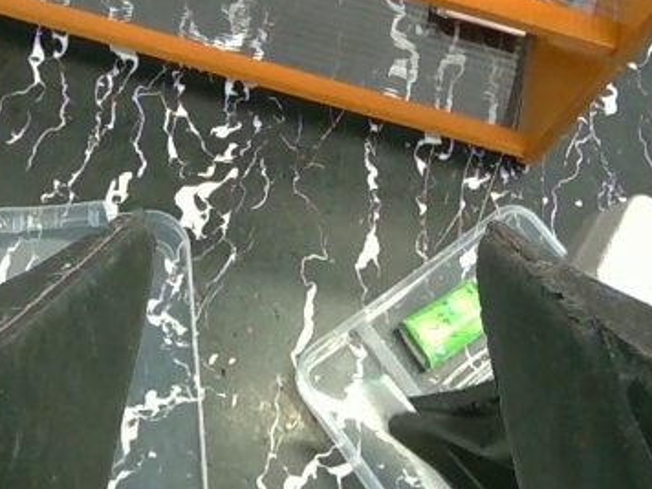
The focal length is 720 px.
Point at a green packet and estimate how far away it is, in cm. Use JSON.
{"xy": [445, 326], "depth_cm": 45.9}
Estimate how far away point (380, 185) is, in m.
0.524
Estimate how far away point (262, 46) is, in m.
0.565
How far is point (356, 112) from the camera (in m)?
0.550
